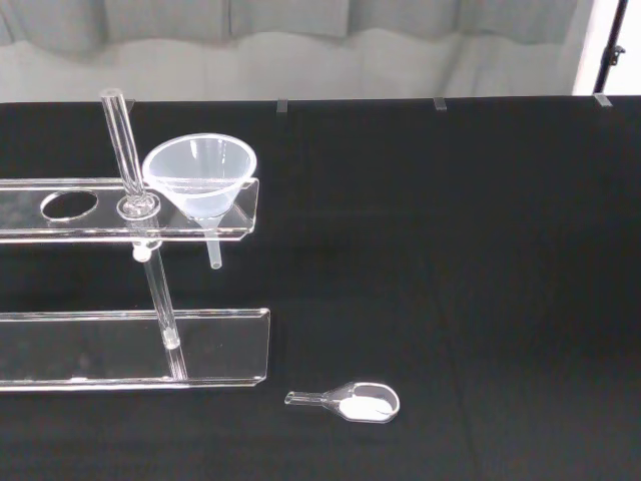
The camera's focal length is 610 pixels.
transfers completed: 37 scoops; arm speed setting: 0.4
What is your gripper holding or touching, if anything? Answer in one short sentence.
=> I can't tell, because my gripper isn't visible in this view.
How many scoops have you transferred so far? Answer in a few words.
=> 37 scoops
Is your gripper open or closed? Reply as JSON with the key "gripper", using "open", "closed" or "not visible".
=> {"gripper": "not visible"}
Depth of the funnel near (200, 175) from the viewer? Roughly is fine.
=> It's 53 centimeters away.
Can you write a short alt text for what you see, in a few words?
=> Clear labware on a black tabletop
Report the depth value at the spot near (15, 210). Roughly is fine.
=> I'd say 50 centimeters.
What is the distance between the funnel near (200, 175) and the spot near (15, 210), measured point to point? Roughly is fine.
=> 15 centimeters or so.
